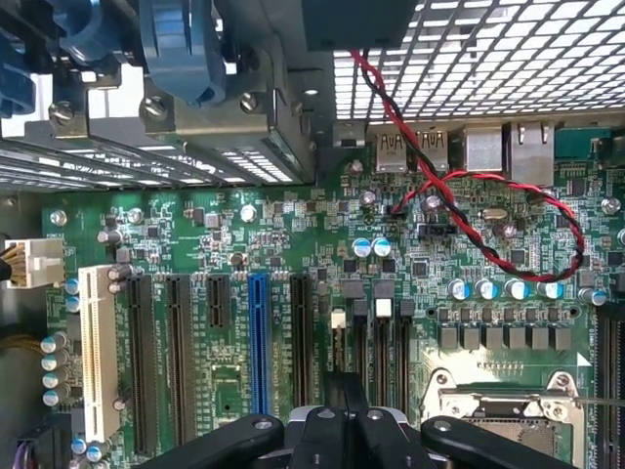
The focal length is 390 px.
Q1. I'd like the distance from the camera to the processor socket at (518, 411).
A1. Approx. 18.4 cm.

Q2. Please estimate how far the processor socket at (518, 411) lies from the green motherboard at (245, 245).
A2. Approx. 15.5 cm.

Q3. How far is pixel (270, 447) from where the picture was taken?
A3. Approx. 8.7 cm.

